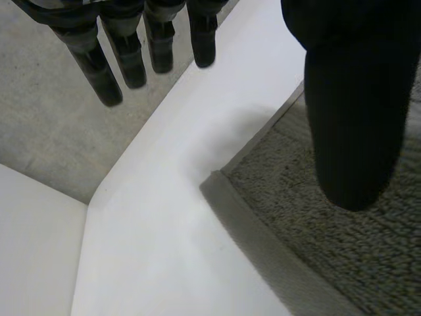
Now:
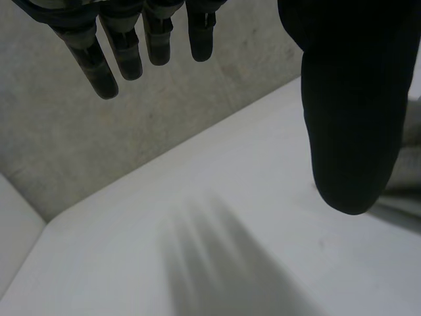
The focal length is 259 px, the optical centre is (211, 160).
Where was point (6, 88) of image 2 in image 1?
out of view
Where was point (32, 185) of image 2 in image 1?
[53, 171]
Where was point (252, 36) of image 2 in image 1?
out of view
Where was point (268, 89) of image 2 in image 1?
out of view
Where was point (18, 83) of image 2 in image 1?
out of view
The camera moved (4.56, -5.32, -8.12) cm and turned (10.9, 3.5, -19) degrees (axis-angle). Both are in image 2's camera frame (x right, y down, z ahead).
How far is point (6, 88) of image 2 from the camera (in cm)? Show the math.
In image 1: out of view, so can't triangulate
Estimated depth ≈ 55.2 cm
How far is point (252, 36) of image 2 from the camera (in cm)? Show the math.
In image 1: out of view, so can't triangulate
Estimated depth ≈ 67.7 cm
